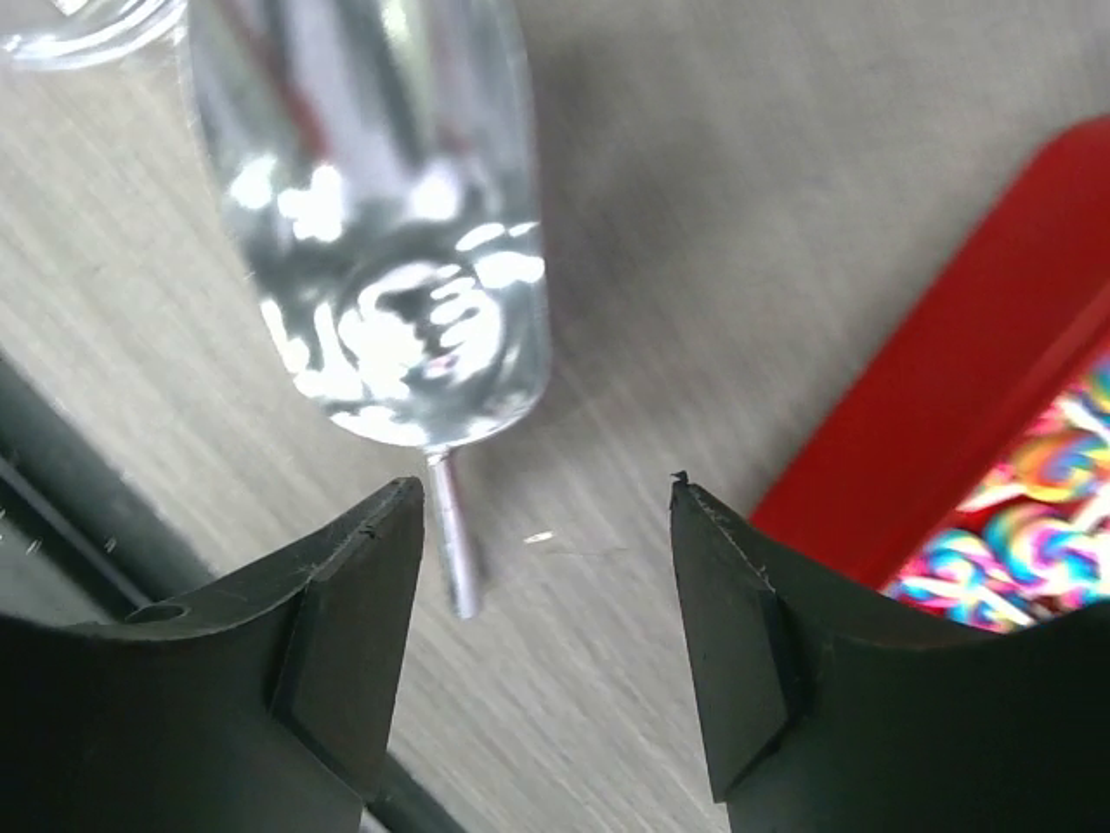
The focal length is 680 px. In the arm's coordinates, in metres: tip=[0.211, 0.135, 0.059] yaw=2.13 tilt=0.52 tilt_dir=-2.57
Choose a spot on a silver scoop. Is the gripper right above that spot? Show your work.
Silver scoop: pixel (368, 122)
Where the gripper would land: (549, 419)
Offset right in the image ≈ -0.030 m
Offset up in the image ≈ 0.075 m
Image right, in the arm's axes = (cos(yaw), sin(yaw)) = (cos(2.13), sin(2.13)) = (-0.531, 0.848)
Image up, in the arm's axes = (-sin(yaw), cos(yaw)) = (-0.848, -0.531)
Move = offset right × image right + offset up × image up = -0.030 × (-0.531, 0.848) + 0.075 × (-0.848, -0.531) = (-0.048, -0.065) m
Target = tip + move = (0.211, 0.135) + (-0.048, -0.065) = (0.163, 0.070) m
Length of the move = √((-0.048)² + (-0.065)²) = 0.081 m
Lined up (within 0.02 m)? 0.081 ≥ 0.02, so no
